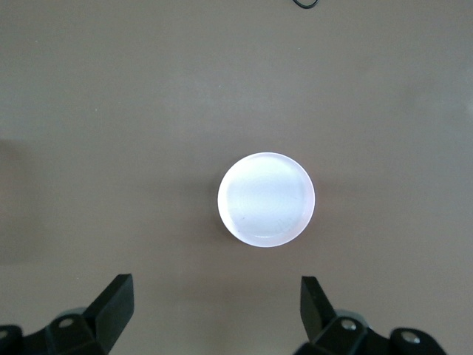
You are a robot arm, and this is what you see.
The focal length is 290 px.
How far left or right of the fingertips is the bare white plate at column 267, row 194? Right: 0.070 meters
By how much should the gripper move forward to bring its tips level with the bare white plate at column 267, row 194? 0.394 meters
